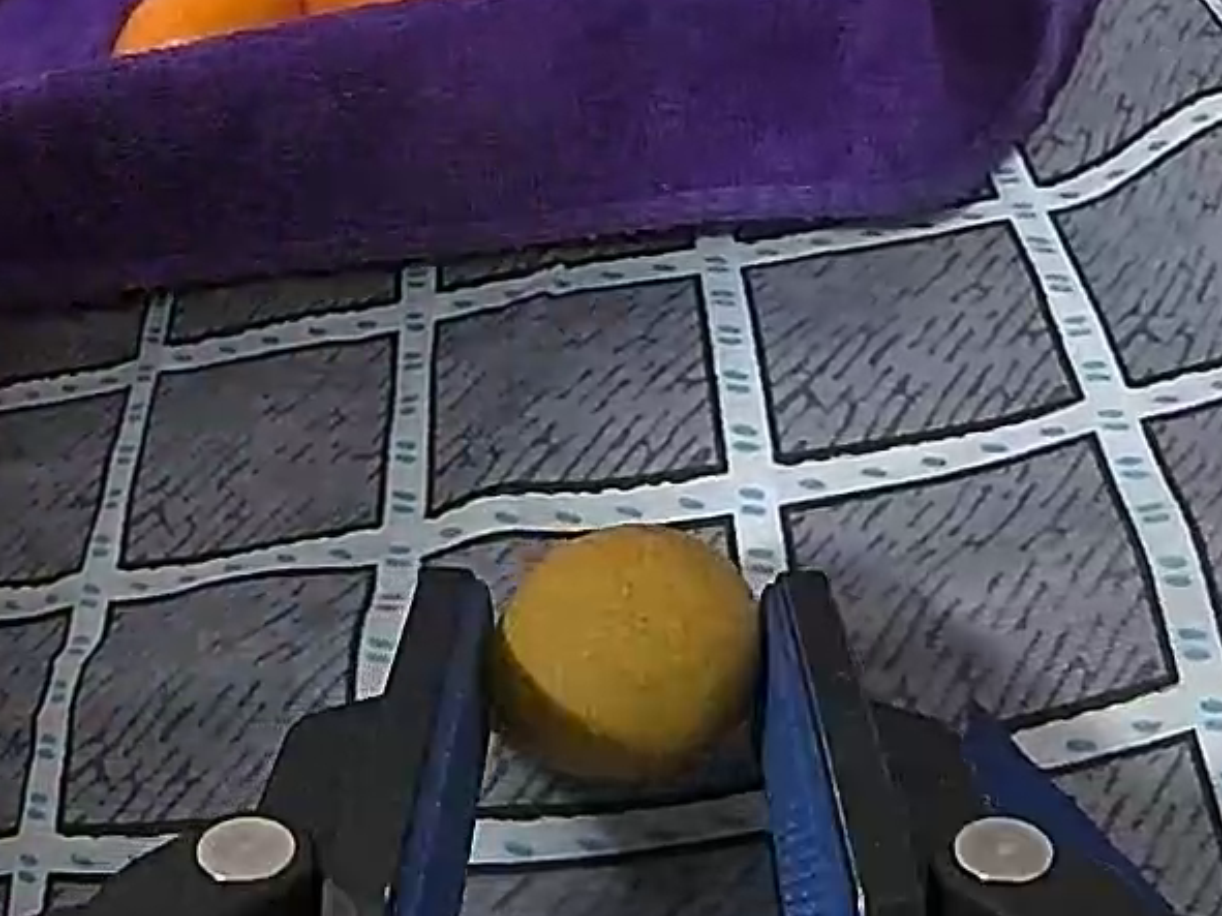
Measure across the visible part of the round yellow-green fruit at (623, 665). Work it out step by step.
True size ≈ 2.3 cm
Opposite edges: (623, 528), (623, 780)
Size in pixels = 780 − 528 = 252 px
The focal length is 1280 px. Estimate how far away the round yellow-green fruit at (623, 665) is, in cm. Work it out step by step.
Distance = focal length × true size / size in pixels = 1280 × 2.3 / 252 = 11.7 cm
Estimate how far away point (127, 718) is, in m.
0.13
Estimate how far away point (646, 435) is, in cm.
15.0
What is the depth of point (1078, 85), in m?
0.17
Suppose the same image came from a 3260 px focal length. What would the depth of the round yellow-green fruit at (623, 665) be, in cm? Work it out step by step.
Distance = focal length × true size / size in pixels = 3260 × 2.3 / 252 = 29.8 cm
